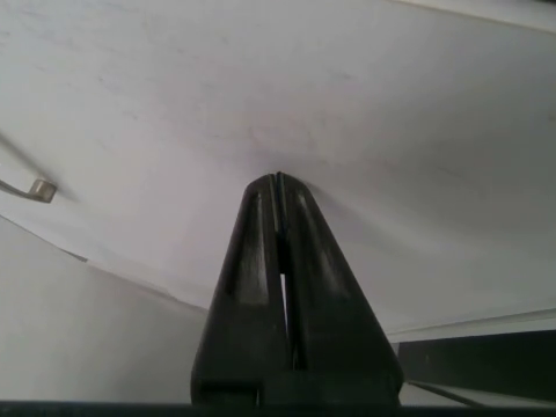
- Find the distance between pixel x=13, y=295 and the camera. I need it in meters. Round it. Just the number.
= 0.76
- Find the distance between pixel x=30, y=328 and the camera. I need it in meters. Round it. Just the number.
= 0.74
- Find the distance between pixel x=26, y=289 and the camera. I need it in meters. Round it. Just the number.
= 0.77
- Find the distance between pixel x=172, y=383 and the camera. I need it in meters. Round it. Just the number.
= 0.71
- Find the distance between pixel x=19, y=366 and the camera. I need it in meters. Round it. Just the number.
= 0.71
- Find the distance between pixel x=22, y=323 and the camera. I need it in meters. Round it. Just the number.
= 0.74
